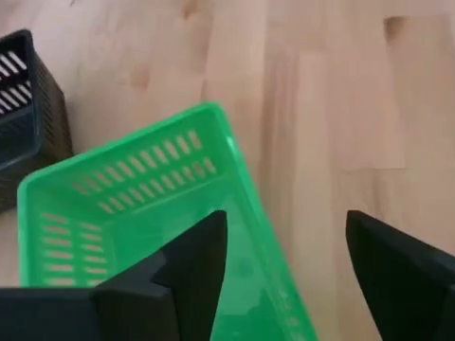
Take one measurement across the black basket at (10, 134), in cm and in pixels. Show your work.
Real size ≈ 12.0 cm
Edges: (11, 34), (11, 206)
Apparent size = 206 − 34 = 172 px
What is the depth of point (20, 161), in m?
0.175
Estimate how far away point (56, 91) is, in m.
0.237
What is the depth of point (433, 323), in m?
0.060
